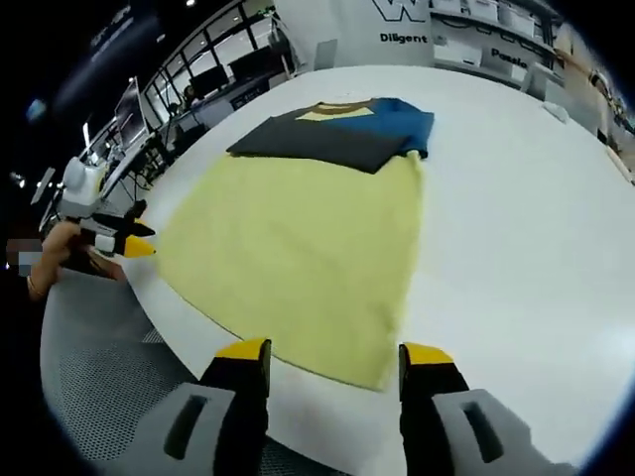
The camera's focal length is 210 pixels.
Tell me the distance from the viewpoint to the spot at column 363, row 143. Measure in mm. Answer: ~247 mm
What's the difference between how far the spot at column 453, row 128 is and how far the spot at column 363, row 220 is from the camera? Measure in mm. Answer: ~67 mm
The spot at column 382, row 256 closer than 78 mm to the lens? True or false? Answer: False
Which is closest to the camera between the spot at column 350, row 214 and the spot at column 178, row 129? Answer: The spot at column 350, row 214
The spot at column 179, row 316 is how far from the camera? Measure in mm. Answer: ~172 mm
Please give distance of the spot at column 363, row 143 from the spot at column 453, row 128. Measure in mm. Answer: ~162 mm
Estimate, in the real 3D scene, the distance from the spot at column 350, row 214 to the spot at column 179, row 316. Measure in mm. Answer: ~207 mm
